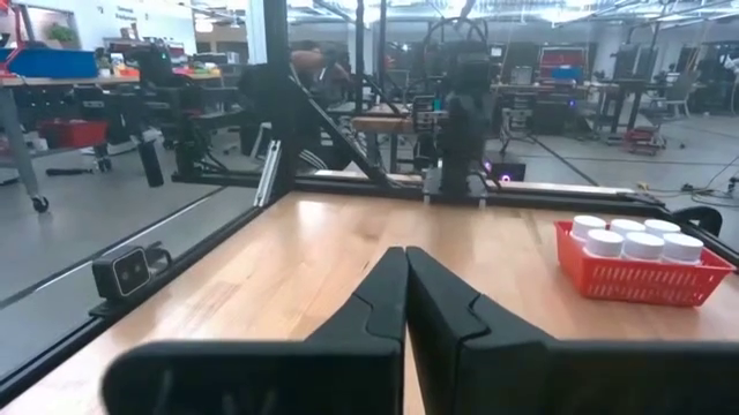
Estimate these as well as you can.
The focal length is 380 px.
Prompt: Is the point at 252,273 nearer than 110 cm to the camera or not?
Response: Yes.

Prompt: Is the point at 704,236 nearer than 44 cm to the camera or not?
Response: No.

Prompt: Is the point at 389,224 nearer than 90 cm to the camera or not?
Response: Yes.

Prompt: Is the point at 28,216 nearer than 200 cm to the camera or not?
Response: No.

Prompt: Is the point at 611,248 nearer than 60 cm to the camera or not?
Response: Yes.

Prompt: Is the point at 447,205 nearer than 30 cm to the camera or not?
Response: No.

